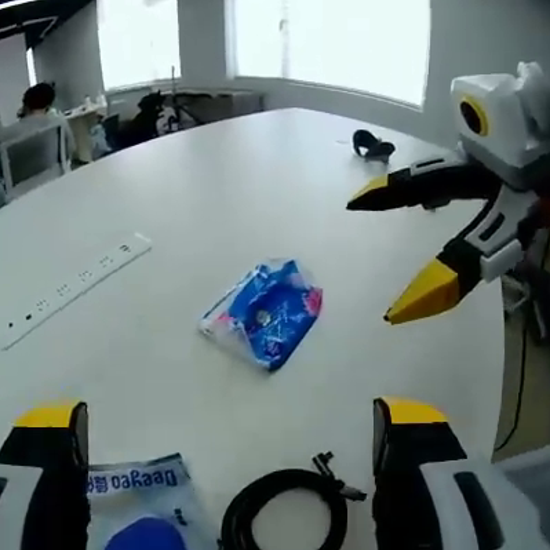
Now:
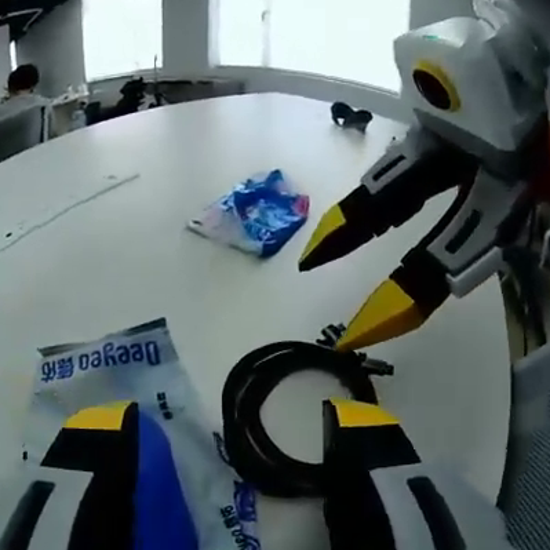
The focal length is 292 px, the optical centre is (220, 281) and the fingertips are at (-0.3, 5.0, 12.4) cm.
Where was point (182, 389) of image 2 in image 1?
[195, 507]
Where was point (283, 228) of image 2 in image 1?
[292, 335]
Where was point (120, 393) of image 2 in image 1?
[146, 506]
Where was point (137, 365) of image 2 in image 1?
[158, 487]
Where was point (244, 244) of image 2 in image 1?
[253, 359]
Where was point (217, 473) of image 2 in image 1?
out of view
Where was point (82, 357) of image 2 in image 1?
[113, 478]
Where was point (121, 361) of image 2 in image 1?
[146, 484]
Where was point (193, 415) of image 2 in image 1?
[203, 525]
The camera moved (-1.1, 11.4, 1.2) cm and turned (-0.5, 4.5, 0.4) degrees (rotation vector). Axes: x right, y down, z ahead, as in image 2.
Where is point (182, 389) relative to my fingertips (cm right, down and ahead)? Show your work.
Match in image 1: (195, 507)
Lens distortion: too large to triangulate
Depth by eye ≈ 17.5 cm
Right of the camera ≈ -2.4 cm
Down from the camera ≈ 6.8 cm
Offset = (right, down, depth) - fingertips = (-2.4, 6.8, 17.5) - (-0.3, 5.0, 12.4) = (-2.1, 1.8, 5.1) cm
Is that point where the fingertips would close? no
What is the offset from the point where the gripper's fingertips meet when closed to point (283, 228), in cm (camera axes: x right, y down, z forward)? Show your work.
Match in image 1: (292, 335)
Lens distortion: small
With the camera's turn undone = (292, 335) rotated by (0.5, -4.5, -0.4) degrees = (268, 331)
Disparity in y = 331 - 228 = 103 px
Pixels from centre = 331 - 281 = 50 px
Depth = (focal length * move down - pixels from centre * move ahead) / disparity = (292 * 11.4 - 50 * 1.2) / 103 = (3328.8 - 60) / 103 = 3268.8 / 103 = 31.7 cm
Right of the camera ≈ 6.9 cm
Down from the camera ≈ -6.0 cm
Offset = (right, down, depth) - fingertips = (6.9, -6.0, 31.7) - (-0.3, 5.0, 12.4) = (7.2, -11.0, 19.3) cm
Is that point where the fingertips would close? no
